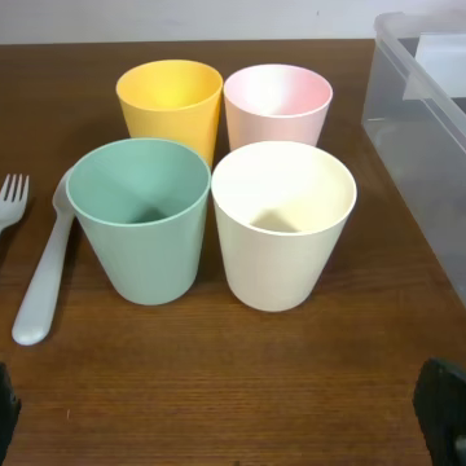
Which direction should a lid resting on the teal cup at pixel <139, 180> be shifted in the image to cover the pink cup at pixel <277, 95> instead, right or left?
right
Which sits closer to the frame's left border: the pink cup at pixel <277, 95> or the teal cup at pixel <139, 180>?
the teal cup
